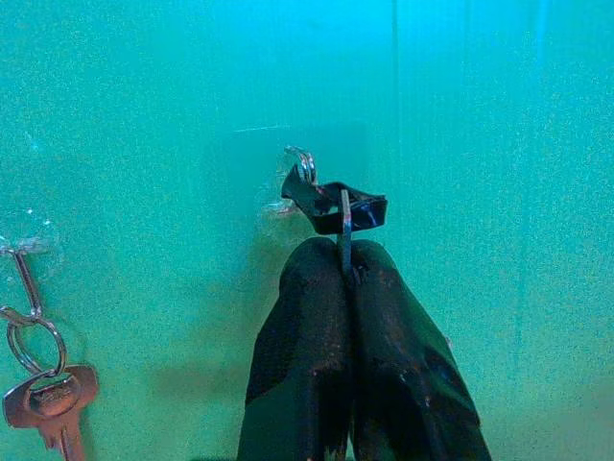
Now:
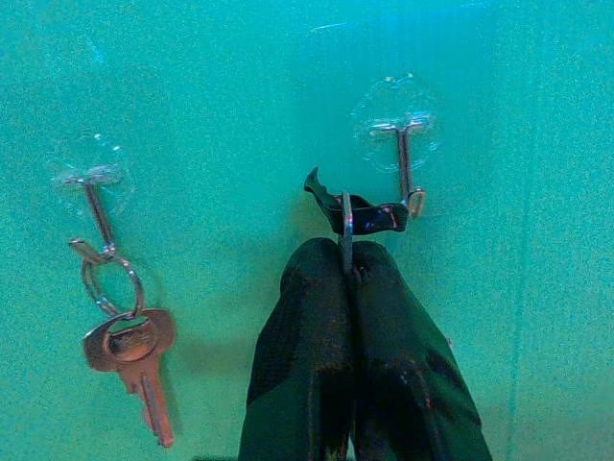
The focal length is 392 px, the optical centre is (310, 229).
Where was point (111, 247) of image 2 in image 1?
[38, 310]
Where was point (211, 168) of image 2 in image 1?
[136, 240]
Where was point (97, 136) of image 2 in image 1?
[29, 212]
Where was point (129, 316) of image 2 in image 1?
[51, 373]
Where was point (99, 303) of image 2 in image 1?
[22, 362]
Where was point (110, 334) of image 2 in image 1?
[32, 391]
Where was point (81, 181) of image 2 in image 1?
[11, 252]
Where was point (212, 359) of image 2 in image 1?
[134, 409]
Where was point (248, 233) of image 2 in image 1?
[169, 295]
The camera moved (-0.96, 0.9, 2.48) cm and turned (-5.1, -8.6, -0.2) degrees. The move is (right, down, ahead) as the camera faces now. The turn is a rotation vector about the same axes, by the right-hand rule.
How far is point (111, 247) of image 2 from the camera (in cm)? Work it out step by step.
Match in image 1: (38, 310)
Lens distortion: small
Corrected for the turn = (38, 310) rotated by (5.1, 8.6, 0.2) degrees = (120, 268)
Parallax in y = 268 - 247 = 21 px
Pixels from centre = 268 - 229 = 39 px
Depth = (focal length * move down - pixels from centre * move ahead) / parallax = (392 * 0.9 - 39 * 2.48) / 21 = (352.8 - 96.72) / 21 = 256.08 / 21 = 12.2 cm
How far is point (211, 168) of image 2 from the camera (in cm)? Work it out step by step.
Match in image 1: (136, 240)
Lens distortion: small
Corrected for the turn = (136, 240) rotated by (5.1, 8.6, 0.2) degrees = (202, 205)
Parallax in y = 205 - 168 = 37 px
Pixels from centre = 205 - 229 = -24 px
Depth = (focal length * move down - pixels from centre * move ahead) / parallax = (392 * 0.9 - (-24) * 2.48) / 37 = (352.8 - (-59.52)) / 37 = 412.32 / 37 = 11.1 cm
